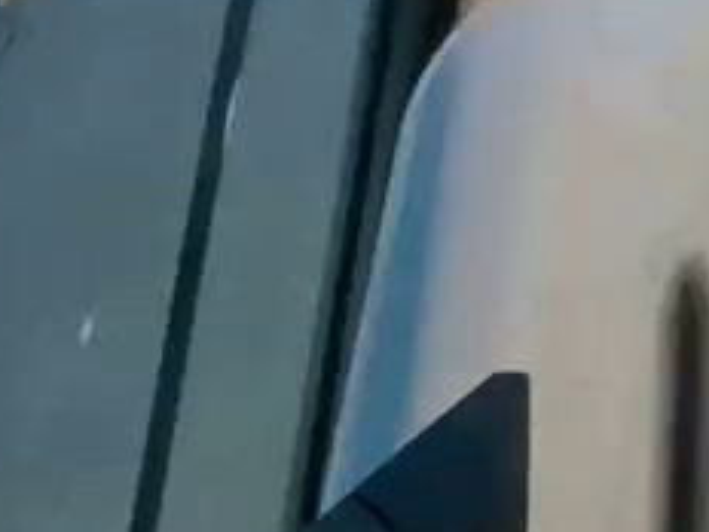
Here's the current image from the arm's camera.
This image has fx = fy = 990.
Query: What's the front-to-back distance from the black stick at [683, 423] to the point at [169, 267], relative to the camera? In inches, please.
Result: Just about 66.2 inches.
Query: Taking 20 inches as the threshold, is the point at [600, 230] beyond it from the camera? Write 1 for yes and 0 for no.
Result: 0
Query: In the actual world, the point at [169, 267] is how far from the black stick at [683, 423]? In inches, please.
Result: Estimated: 68.1 inches.
Query: Depth of the point at [597, 509] from the viewer? In inches, please.
Result: It's roughly 9.1 inches from the lens.
